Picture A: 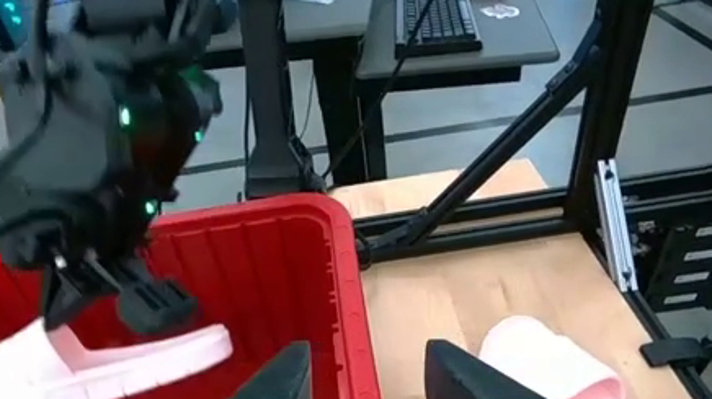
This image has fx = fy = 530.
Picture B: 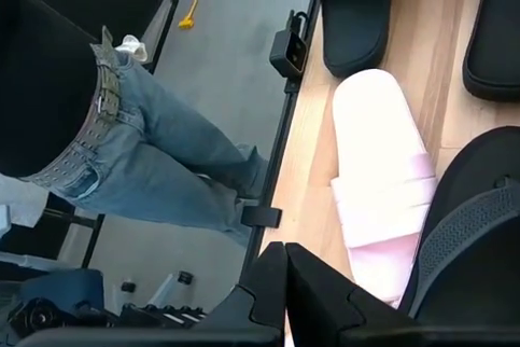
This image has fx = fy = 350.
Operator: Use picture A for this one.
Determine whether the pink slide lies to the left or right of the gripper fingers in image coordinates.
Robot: left
